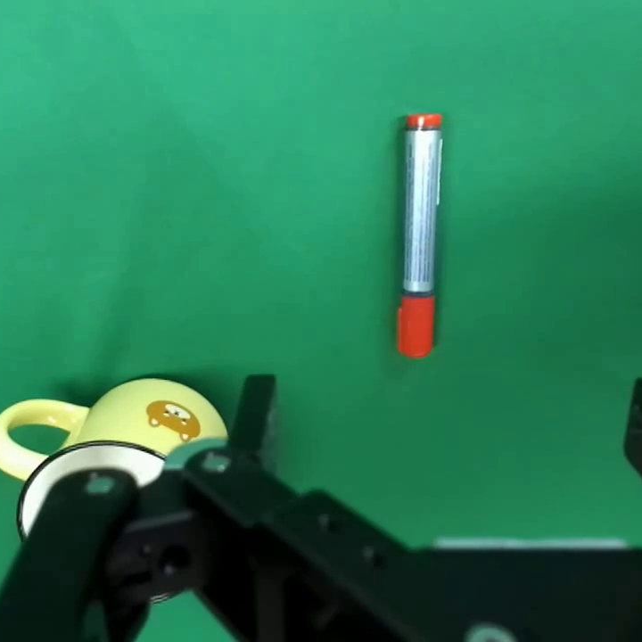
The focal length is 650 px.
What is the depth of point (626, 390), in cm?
38.4
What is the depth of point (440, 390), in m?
0.384
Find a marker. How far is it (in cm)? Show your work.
Pixel: (423, 123)
Edges: (414, 358), (424, 114)
Span in pixels = √((424 − 414)² + (358 − 114)²) = 244 px
Real span ≈ 12.7 cm
Distance = focal length × real span / span in pixels = 650 × 12.7 / 244 = 33.8 cm
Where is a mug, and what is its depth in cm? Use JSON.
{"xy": [150, 415], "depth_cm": 33.0}
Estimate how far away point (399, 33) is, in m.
0.319
